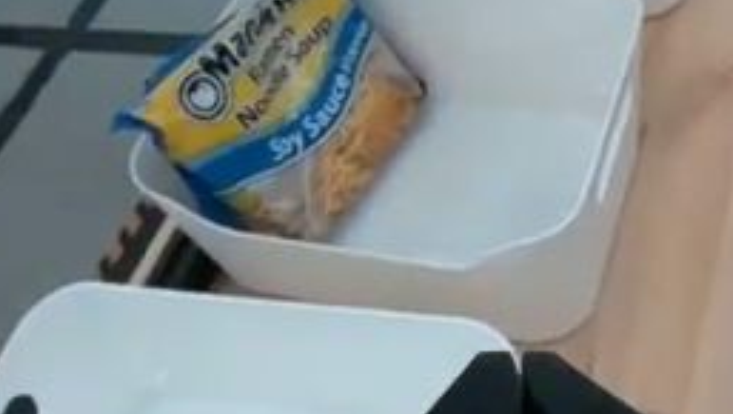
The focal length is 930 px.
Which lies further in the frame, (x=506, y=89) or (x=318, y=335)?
(x=506, y=89)

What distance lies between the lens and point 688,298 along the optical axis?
14.68 inches

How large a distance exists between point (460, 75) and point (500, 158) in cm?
4.7

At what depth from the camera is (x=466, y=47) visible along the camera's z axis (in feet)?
1.443

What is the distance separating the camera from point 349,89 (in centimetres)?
42.4

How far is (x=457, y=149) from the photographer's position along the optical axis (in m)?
0.458

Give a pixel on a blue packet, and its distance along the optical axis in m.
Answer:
(280, 98), 0.403 m

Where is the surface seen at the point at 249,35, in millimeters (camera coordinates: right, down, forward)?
(-48, -72, 394)

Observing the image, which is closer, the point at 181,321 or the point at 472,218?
the point at 181,321

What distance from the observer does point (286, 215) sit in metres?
0.414

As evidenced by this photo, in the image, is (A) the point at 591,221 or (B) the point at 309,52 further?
(B) the point at 309,52

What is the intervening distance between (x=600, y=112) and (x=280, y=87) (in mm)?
151

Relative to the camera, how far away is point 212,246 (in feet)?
1.321

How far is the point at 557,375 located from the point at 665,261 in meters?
0.310

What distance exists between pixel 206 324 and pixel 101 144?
1.669 meters

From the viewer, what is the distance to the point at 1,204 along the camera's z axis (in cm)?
190.9

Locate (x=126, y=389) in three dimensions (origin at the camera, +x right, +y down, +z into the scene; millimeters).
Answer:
(-100, 77, 394)

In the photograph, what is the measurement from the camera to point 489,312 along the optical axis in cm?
35.9
